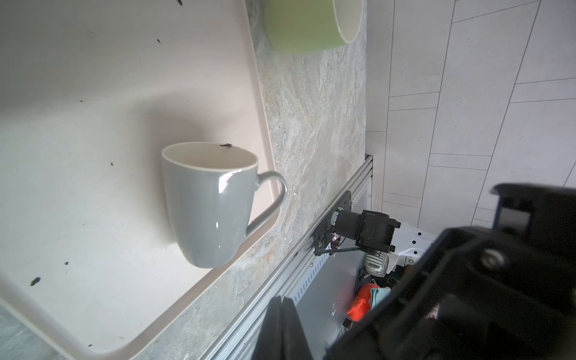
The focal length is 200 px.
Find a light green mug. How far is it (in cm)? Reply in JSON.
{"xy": [304, 25], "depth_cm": 22.8}
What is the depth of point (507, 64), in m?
0.448
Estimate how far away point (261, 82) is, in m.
0.278
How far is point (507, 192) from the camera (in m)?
0.084
